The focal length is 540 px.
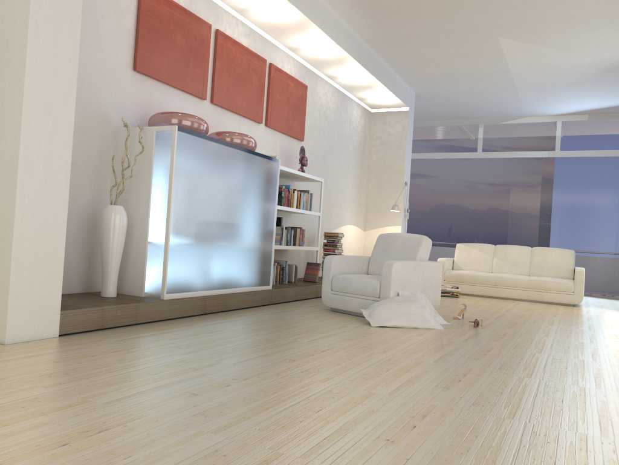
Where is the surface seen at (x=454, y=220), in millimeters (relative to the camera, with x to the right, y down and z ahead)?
(4562, -390, 16891)

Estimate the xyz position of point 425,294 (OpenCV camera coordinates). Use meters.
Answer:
(1.16, 0.62, 5.35)

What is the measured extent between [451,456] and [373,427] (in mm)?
339

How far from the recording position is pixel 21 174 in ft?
10.2

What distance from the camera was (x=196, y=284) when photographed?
15.1 ft

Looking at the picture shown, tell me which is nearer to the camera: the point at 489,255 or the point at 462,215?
the point at 489,255

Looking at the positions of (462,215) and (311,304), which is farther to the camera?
(462,215)

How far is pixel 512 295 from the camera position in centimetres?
823

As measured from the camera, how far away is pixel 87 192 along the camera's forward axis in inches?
172

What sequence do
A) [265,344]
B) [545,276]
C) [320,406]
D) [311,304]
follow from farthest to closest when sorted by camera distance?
[545,276], [311,304], [265,344], [320,406]

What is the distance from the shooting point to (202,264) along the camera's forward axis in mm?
4672

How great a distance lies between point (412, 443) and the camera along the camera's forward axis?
76.4 inches

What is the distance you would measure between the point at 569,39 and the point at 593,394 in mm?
5785

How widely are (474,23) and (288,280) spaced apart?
4005 millimetres

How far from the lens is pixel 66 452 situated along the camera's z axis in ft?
5.48

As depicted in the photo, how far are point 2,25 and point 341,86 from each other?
6.06 metres

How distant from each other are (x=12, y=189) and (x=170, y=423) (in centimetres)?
189

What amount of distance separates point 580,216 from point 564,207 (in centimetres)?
33

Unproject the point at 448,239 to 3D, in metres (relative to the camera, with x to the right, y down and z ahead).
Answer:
(4.36, 0.22, 16.84)

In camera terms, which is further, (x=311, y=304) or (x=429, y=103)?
(x=429, y=103)

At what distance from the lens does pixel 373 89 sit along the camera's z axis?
8728mm

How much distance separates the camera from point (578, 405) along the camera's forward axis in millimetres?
2592

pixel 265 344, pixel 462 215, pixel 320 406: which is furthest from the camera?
pixel 462 215
